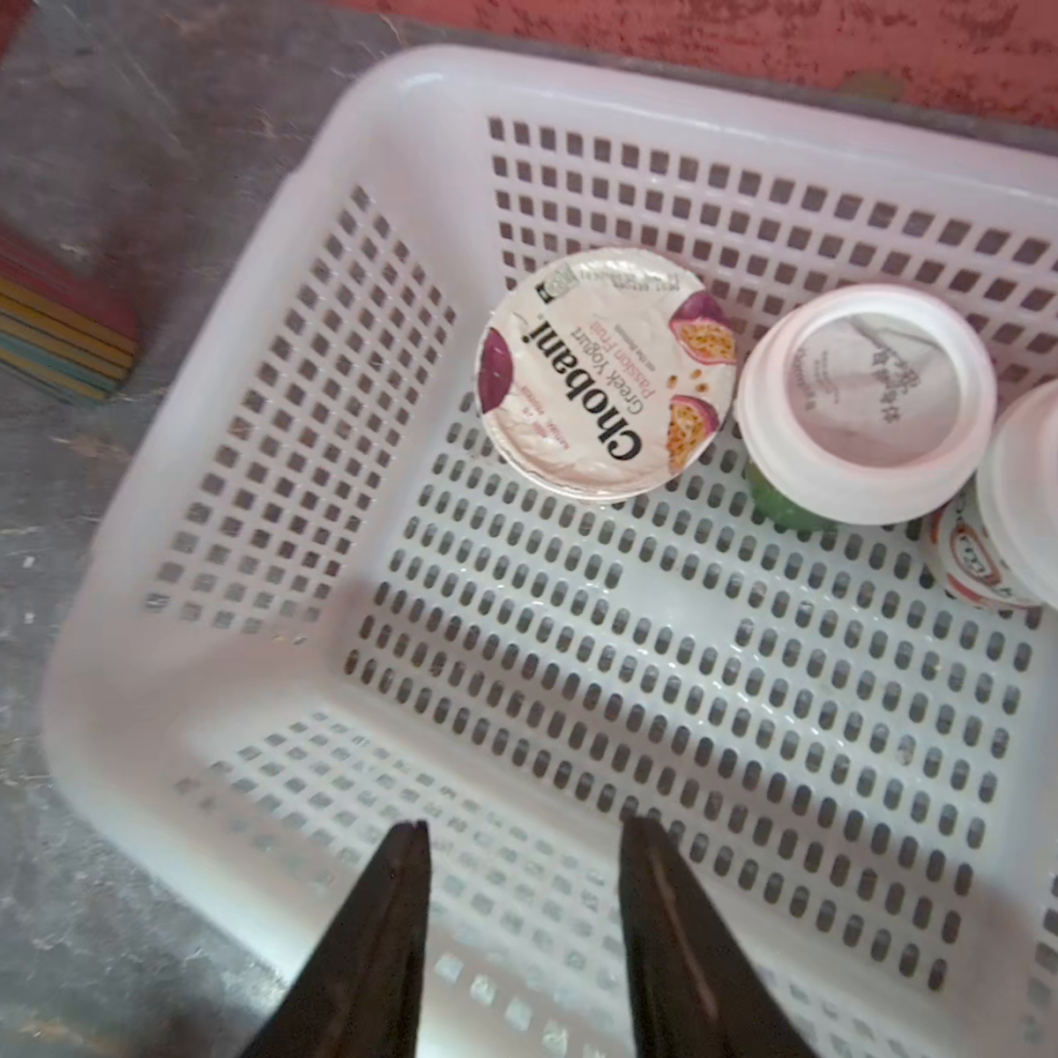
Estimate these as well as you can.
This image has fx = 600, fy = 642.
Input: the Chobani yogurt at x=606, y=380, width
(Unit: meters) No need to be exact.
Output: 0.09 metres.
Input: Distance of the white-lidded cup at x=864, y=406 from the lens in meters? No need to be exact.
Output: 0.19 metres.
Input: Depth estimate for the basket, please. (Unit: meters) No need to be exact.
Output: 0.21 metres.
